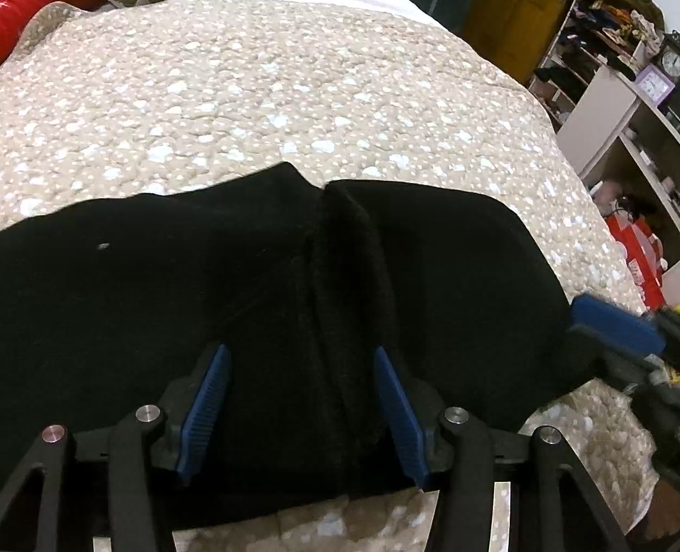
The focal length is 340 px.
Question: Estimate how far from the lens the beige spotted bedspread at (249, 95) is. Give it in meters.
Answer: 0.241 m

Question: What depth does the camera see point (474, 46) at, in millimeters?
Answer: 2388 mm

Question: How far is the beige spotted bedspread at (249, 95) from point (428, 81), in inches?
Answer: 8.5 in

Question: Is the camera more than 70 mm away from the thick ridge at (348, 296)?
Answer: Yes

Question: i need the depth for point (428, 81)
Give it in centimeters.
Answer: 33.3 cm

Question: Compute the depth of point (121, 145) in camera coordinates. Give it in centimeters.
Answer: 18.3 cm

